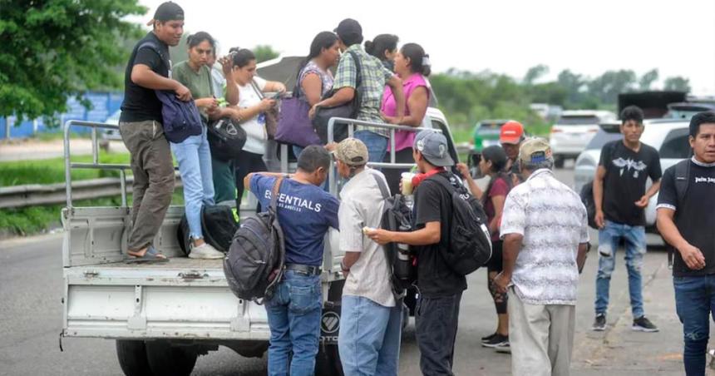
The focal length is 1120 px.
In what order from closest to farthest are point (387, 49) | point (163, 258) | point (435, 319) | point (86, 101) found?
point (435, 319) → point (163, 258) → point (387, 49) → point (86, 101)

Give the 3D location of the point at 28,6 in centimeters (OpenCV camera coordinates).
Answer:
(-577, -319, 1962)

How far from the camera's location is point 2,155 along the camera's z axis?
3534cm

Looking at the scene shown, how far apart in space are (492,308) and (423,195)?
5633 millimetres

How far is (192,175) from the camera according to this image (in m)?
8.05

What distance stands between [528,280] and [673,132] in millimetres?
9802

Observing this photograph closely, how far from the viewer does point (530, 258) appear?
6438 millimetres

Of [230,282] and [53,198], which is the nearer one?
[230,282]

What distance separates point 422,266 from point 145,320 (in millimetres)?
1838

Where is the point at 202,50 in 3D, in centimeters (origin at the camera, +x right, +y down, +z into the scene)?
(-115, -102, 830)

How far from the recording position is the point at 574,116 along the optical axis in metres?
40.0

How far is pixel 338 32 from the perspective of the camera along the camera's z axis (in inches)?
334

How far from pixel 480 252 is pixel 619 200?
4.14 metres

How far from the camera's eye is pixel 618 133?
1798cm

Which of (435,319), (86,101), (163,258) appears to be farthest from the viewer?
(86,101)

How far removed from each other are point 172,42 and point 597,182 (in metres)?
4.27

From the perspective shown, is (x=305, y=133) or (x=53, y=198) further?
(x=53, y=198)

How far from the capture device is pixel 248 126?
29.3 ft

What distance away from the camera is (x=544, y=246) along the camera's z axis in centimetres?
642

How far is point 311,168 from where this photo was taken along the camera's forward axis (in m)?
6.55

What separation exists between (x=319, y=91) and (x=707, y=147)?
2879 millimetres

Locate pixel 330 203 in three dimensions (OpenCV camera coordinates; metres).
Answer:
(-0.16, 0.09, 6.49)

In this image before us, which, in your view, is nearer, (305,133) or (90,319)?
(90,319)
